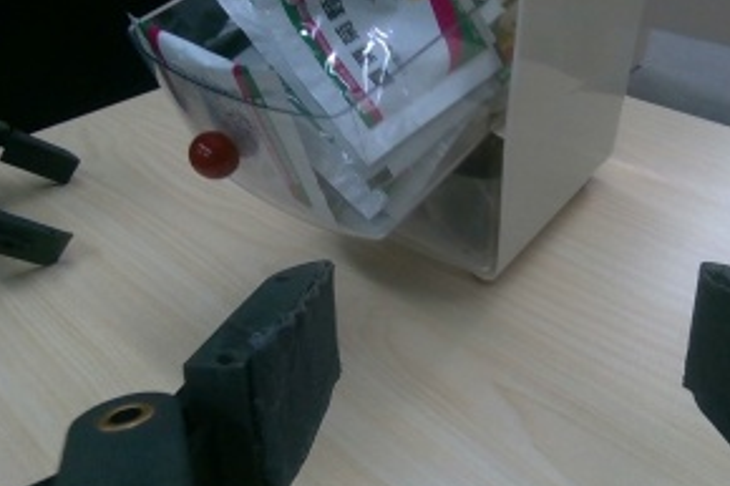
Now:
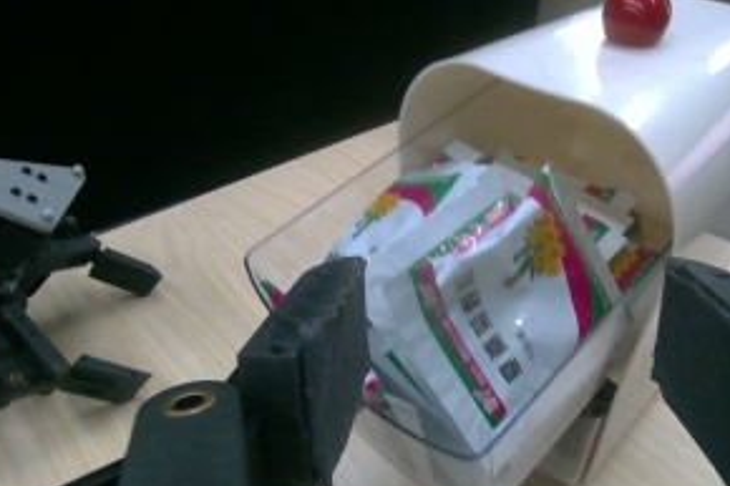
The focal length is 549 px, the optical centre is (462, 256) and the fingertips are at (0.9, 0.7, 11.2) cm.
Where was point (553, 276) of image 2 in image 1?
out of view
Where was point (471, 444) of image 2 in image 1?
[347, 138]
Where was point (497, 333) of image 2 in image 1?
[364, 44]
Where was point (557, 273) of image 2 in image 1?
out of view
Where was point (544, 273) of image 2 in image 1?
out of view
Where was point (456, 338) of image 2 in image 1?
[323, 41]
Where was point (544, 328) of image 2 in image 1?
[412, 47]
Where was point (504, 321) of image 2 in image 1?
[370, 33]
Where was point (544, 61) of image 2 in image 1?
out of view
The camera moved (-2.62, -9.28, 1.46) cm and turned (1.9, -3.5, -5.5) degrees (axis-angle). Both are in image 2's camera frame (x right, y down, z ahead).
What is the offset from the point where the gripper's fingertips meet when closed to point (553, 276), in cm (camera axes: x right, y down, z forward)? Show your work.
In image 1: out of view, so can't triangulate
Depth ≈ 18.3 cm
Right of the camera = (x − centre x) × depth ÷ focal length = (553 − 462) × 18.3 ÷ 549 = 3.0 cm
Down from the camera = (y − centre y) × depth ÷ focal length = (276 − 256) × 18.3 ÷ 549 = 0.7 cm
Offset = (right, down, depth) − fingertips = (3.0, 0.7, 18.3) − (0.9, 0.7, 11.2) = (2.1, 0.0, 7.1) cm
Between the fingers? no
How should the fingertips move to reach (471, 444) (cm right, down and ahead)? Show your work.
In image 1: (347, 138)
Lens distortion: small
Without the rotation = (347, 138) rotated by (-1.9, 3.5, 5.5) degrees = (393, 149)
Shift in y = 149 − 444 = -295 px
Pixels from centre = 149 − 256 = -107 px
Depth = (focal length × move down − pixels from centre × move ahead) ÷ shift = (549 × (-9.28) − (-107) × 1.46) ÷ (-295) = (-5094.72 − (-156.22)) ÷ (-295) = -4938.5 ÷ (-295) = 16.7 cm
Right of the camera = (x − centre x) × depth ÷ focal length = (471 − 462) × 16.7 ÷ 549 = 0.3 cm
Down from the camera = (y − centre y) × depth ÷ focal length = (444 − 256) × 16.7 ÷ 549 = 5.7 cm
Offset = (right, down, depth) − fingertips = (0.3, 5.7, 16.7) − (0.9, 0.7, 11.2) = (-0.6, 5.0, 5.5) cm
Between the fingers? no
